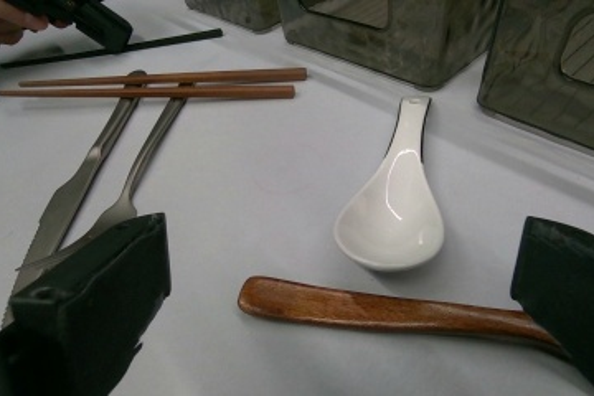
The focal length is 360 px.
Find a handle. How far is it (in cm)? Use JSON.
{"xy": [276, 299], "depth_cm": 14.0}
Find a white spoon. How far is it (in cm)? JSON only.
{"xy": [390, 226], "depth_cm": 14.6}
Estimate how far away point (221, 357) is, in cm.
13.4
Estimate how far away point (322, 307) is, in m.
0.135
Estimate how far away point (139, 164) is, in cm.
22.1
